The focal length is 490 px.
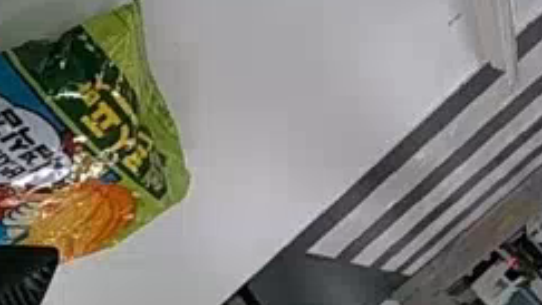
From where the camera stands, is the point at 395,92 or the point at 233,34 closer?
the point at 233,34

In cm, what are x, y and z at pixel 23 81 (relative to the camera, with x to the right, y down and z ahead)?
(-10.3, -3.0, 19.2)

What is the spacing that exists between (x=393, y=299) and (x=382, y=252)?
237.9 centimetres

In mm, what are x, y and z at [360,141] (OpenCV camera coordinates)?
(95, -13, 534)

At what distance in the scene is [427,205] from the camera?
4192mm

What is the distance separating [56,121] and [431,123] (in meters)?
2.85

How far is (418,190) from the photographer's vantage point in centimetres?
369.3

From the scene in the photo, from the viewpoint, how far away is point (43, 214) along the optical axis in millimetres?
230

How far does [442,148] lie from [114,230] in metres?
3.27

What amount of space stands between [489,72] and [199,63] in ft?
9.30

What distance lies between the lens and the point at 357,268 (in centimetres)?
435.1

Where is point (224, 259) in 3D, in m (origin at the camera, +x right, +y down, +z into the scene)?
(-0.054, 0.119, 0.552)

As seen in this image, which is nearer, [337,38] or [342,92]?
[337,38]

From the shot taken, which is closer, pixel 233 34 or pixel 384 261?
pixel 233 34

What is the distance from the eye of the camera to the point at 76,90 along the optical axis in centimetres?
19.8

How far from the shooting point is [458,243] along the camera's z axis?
635.3 cm

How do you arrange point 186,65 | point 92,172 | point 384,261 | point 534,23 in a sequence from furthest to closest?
point 384,261
point 534,23
point 186,65
point 92,172

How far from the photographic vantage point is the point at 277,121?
16.18 inches

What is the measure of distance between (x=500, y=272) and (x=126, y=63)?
9192 mm

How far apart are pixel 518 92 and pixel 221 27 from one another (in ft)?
11.51

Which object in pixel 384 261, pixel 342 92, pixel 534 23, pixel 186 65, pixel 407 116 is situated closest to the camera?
pixel 186 65

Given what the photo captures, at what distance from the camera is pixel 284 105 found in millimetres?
400

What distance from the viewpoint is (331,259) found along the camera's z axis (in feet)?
12.15
